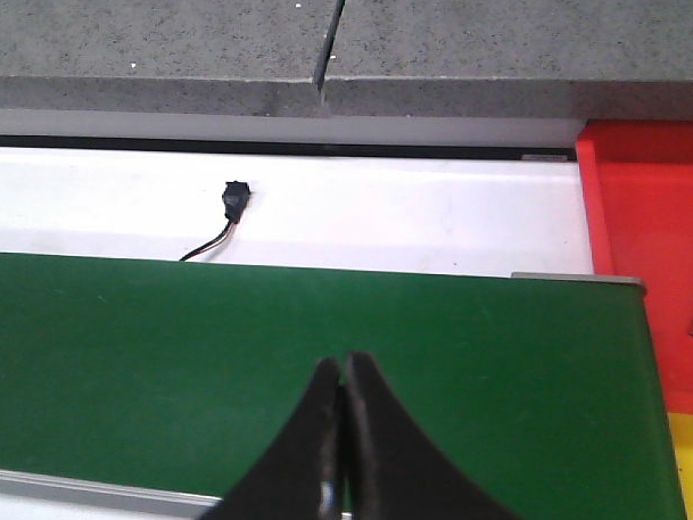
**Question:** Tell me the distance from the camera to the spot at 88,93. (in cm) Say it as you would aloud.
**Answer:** Fifty centimetres

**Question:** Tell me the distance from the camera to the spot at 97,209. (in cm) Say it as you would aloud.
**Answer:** Fifty-three centimetres

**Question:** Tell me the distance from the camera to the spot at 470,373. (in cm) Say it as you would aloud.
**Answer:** Thirty-three centimetres

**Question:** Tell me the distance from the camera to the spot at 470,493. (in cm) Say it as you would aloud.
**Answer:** Seven centimetres

